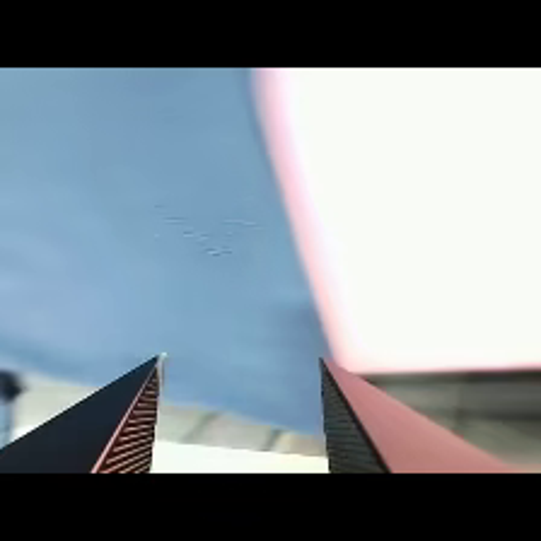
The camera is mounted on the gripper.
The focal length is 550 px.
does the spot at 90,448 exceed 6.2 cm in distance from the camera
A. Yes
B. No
A. Yes
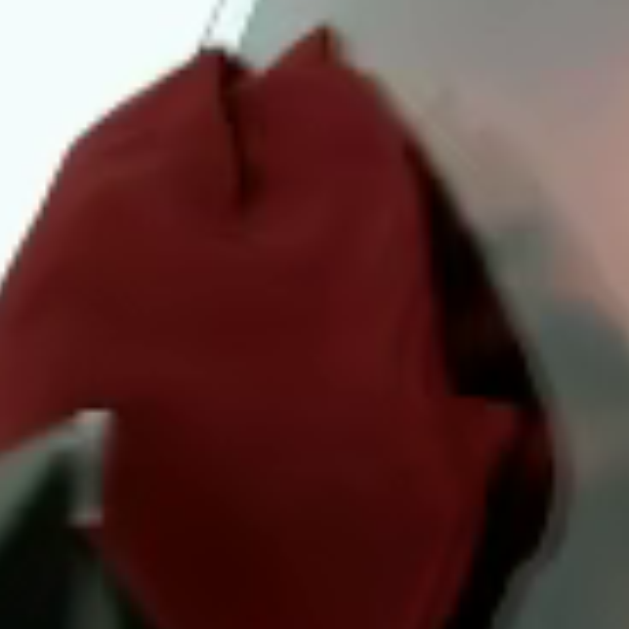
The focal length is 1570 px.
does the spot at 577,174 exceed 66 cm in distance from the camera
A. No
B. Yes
A. No
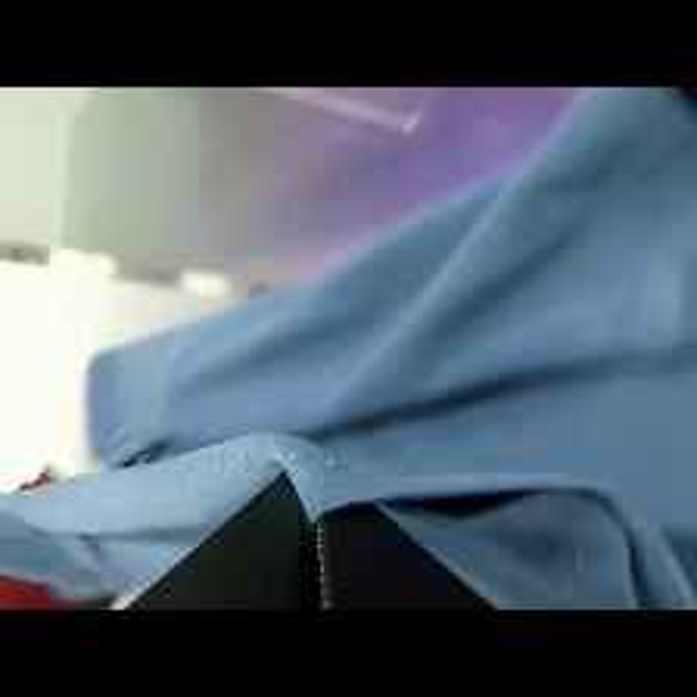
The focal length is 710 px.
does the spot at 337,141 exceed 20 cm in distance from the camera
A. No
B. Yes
B. Yes
